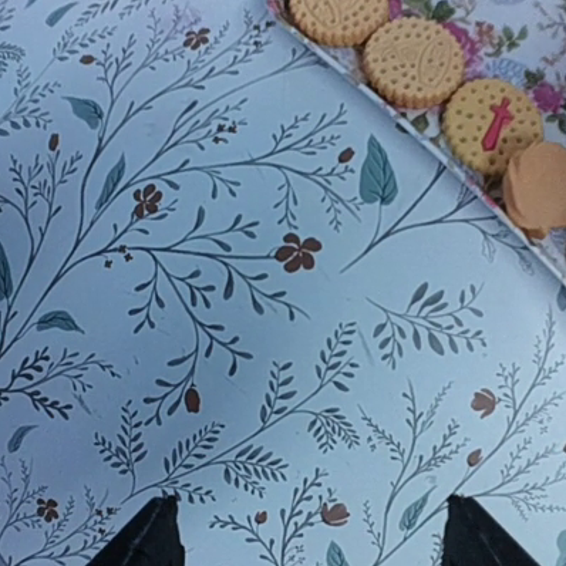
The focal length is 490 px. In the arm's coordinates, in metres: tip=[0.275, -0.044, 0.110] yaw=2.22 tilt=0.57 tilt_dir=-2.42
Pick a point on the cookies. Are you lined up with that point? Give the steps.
Cookies: at (415, 60)
Spot straight below the gripper: (326, 429)
Offset right in the picture ≈ 0.043 m
Offset up in the picture ≈ 0.162 m
Picture right, in the arm's axes = (cos(yaw), sin(yaw)) = (cos(2.22), sin(2.22)) = (-0.605, 0.797)
Picture up, in the arm's axes = (-sin(yaw), cos(yaw)) = (-0.797, -0.605)
Move = offset right · picture right + offset up · picture up = 0.043 · (-0.605, 0.797) + 0.162 · (-0.797, -0.605) = (-0.155, -0.064) m
Target = tip + move = (0.275, -0.044) + (-0.155, -0.064) = (0.120, -0.108) m
Distance to move = √((-0.155)² + (-0.064)²) = 0.168 m
Lined up (within 0.02 m)? 0.168 ≥ 0.02, so no
